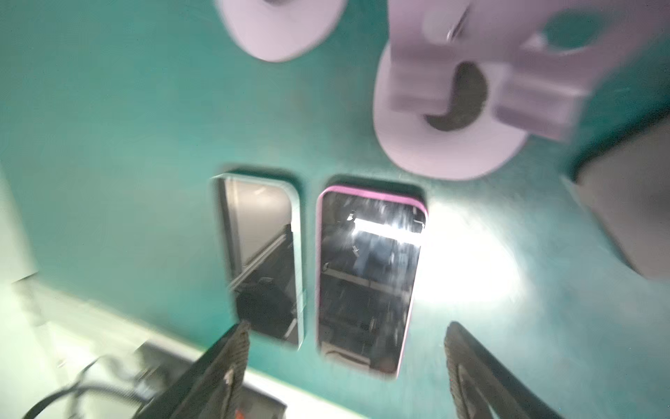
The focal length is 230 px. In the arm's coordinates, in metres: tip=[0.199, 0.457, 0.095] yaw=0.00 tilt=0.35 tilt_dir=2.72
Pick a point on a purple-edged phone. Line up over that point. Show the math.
Purple-edged phone: at (371, 224)
Spot straight below the gripper: (379, 242)
Error right in the picture ≈ -0.006 m
Error up in the picture ≈ 0.012 m
Picture right, in the arm's axes = (cos(yaw), sin(yaw)) = (cos(0.00), sin(0.00)) = (1.000, 0.000)
Picture up, in the arm's axes = (-sin(yaw), cos(yaw)) = (0.000, 1.000)
Move = error right × picture right + error up × picture up = -0.006 × (1.000, 0.000) + 0.012 × (0.000, 1.000) = (-0.006, 0.012) m
Target = tip + move = (0.199, 0.457) + (-0.006, 0.012) = (0.193, 0.469) m
Length of the move = √((-0.006)² + 0.012²) = 0.013 m
Already lined up (within 0.02 m)? 0.013 < 0.02, so yes
